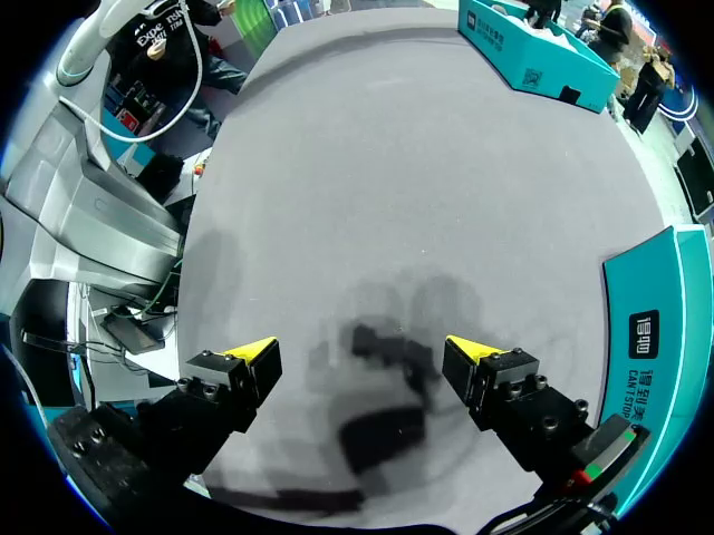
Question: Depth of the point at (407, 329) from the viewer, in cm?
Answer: About 22.7 centimetres.

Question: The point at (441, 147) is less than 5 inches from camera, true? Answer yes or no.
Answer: No.

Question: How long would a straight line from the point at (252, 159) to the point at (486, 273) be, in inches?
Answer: About 14.7 inches.

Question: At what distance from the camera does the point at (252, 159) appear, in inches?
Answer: About 13.1 inches.

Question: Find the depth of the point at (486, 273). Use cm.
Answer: About 22.9 centimetres.

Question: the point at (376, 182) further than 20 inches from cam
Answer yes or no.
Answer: No.

